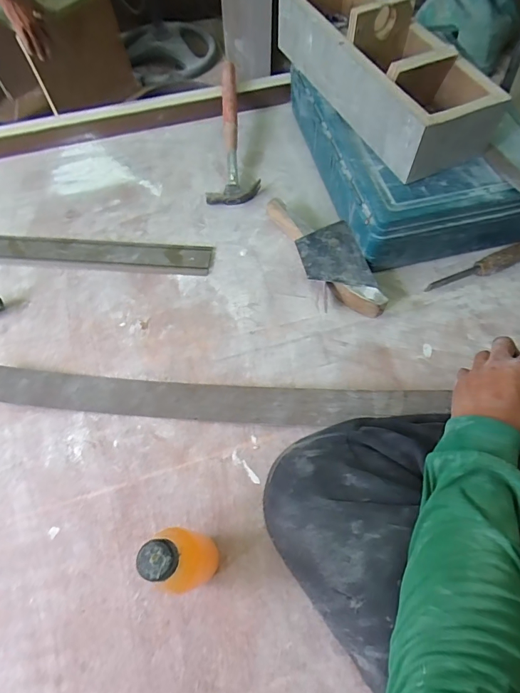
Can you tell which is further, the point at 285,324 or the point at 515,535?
the point at 285,324

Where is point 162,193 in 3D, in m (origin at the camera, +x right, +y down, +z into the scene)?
(-0.187, -0.291, 0.765)

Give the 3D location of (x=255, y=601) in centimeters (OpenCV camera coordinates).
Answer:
(-0.5, 29.0, 45.7)

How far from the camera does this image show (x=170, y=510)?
50.3 cm

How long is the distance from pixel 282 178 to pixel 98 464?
23.28 inches

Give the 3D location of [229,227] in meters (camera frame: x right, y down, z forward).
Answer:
(-0.054, -0.212, 0.713)

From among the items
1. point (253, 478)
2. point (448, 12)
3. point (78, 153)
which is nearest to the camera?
point (253, 478)

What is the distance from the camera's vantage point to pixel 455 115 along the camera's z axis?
52.8 centimetres

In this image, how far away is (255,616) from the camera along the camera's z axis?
45.1 cm

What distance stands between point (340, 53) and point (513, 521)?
65.7cm

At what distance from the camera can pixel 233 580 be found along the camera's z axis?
0.465m

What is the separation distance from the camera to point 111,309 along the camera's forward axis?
2.117 feet

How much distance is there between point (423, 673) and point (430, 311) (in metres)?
0.470

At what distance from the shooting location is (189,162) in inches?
31.55

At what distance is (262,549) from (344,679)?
14.8cm

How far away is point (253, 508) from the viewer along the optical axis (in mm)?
499

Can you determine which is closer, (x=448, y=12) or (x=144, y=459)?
(x=144, y=459)

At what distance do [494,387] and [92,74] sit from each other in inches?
63.12

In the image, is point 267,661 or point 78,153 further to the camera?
point 78,153

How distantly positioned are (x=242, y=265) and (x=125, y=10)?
153.2 cm

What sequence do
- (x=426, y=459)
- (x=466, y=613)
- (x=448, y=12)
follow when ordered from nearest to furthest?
(x=466, y=613) → (x=426, y=459) → (x=448, y=12)

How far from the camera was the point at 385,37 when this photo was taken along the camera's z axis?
0.626 metres

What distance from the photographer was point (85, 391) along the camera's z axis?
57.5cm
